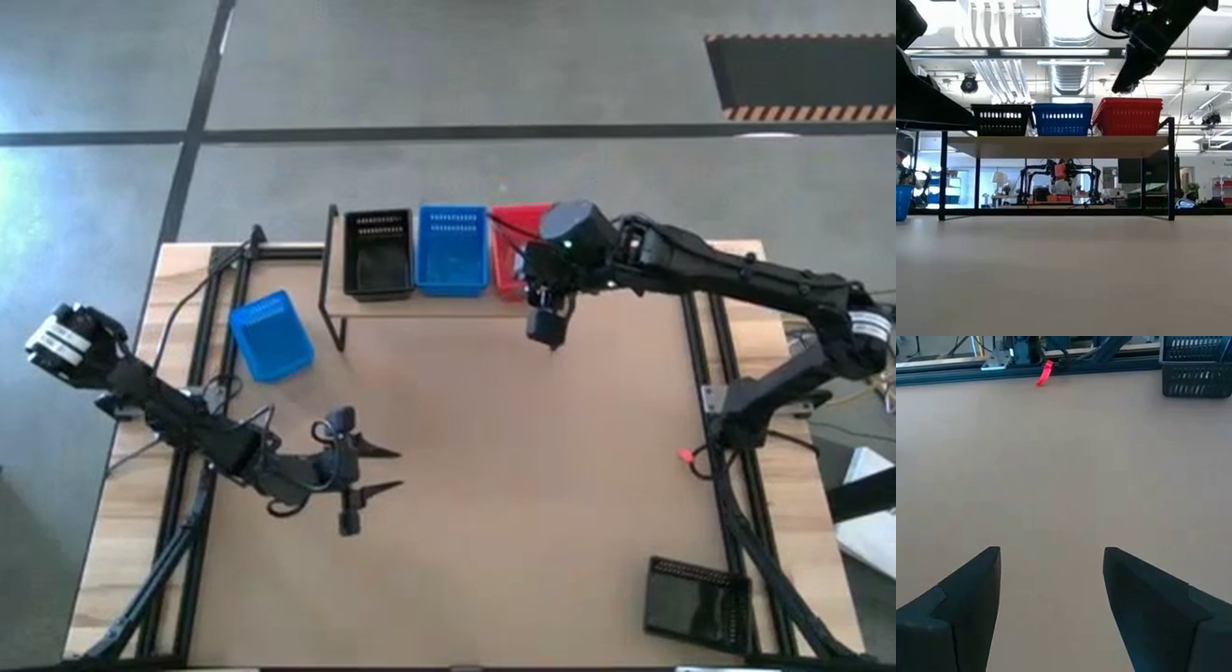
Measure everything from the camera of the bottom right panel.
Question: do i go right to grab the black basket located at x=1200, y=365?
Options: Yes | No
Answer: Yes

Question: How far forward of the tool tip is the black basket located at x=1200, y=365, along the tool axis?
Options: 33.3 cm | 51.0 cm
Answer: 33.3 cm

